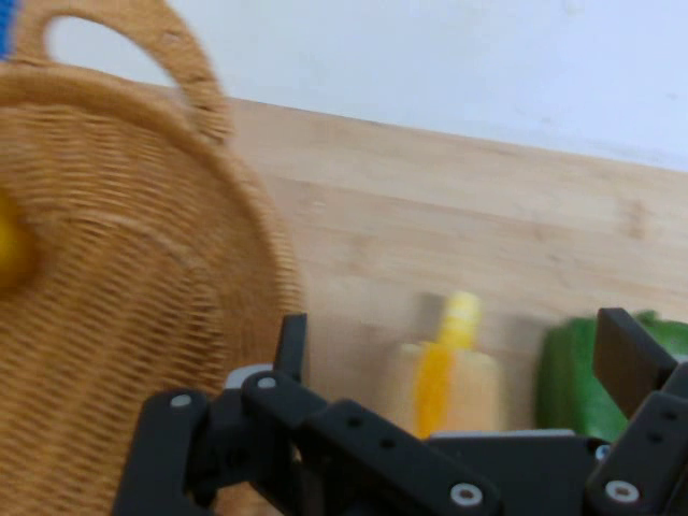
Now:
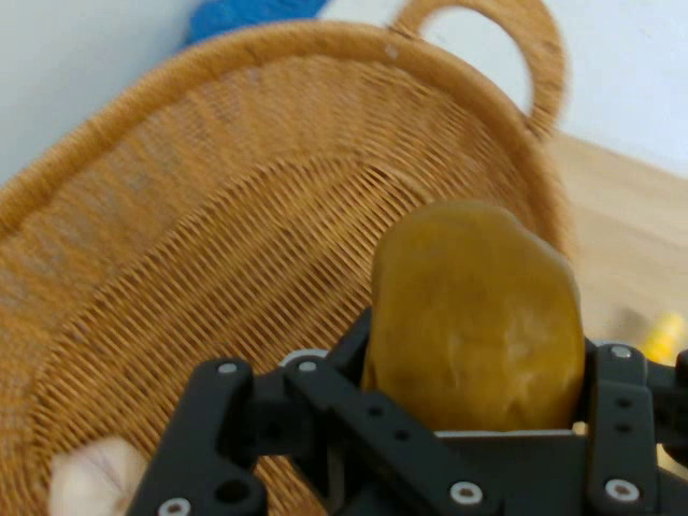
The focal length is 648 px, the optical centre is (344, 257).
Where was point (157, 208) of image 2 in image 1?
out of view
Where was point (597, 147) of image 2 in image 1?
[346, 125]
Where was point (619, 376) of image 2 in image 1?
on the gripper
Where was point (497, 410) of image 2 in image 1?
out of view
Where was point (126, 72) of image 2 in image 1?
out of view
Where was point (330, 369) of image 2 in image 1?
on the gripper
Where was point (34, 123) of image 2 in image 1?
out of view
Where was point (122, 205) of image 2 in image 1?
out of view
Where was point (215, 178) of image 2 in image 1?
out of view
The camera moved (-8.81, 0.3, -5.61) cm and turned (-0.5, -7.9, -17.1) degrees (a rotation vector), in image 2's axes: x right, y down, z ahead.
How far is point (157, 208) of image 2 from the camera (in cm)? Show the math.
Match in image 1: out of view, so can't triangulate
Estimated depth ~ 38.8 cm
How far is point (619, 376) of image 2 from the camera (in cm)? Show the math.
Match in image 1: it moves with the camera, so can't triangulate
Estimated depth ~ 13.8 cm
